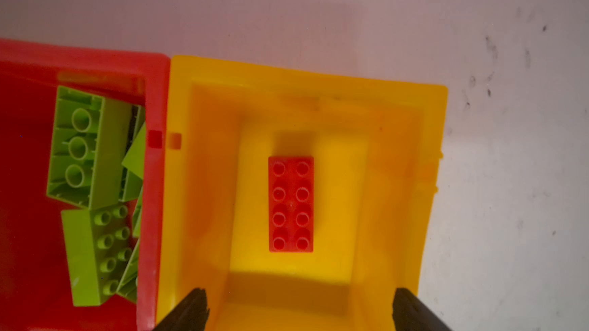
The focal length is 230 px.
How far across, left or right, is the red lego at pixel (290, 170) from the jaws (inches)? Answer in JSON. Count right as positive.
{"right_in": -0.1}
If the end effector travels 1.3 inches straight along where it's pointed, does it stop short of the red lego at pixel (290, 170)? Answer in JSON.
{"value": true}
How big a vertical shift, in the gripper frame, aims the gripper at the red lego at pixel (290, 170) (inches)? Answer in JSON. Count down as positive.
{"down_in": -0.8}
